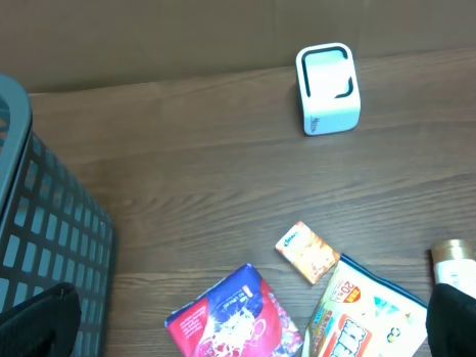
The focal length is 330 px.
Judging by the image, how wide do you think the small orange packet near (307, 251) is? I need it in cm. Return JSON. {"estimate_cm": 7.3}
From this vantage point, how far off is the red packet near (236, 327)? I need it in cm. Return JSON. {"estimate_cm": 39.9}
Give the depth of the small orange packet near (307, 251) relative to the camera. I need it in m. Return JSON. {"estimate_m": 0.458}
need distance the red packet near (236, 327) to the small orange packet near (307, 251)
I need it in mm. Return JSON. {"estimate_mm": 139}
